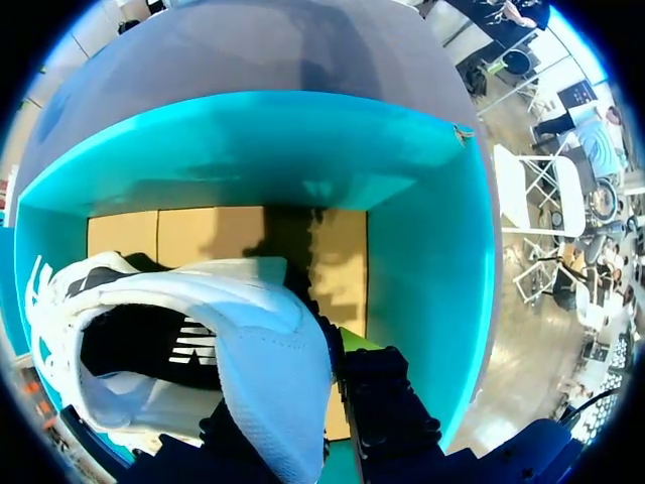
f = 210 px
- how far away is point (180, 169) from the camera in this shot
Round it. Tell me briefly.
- Roughly 9 cm from the viewpoint.
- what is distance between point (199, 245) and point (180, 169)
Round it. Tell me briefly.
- Close to 10 cm.
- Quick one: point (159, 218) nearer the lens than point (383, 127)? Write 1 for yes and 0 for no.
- 0
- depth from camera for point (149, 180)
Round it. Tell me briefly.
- About 10 cm from the camera.
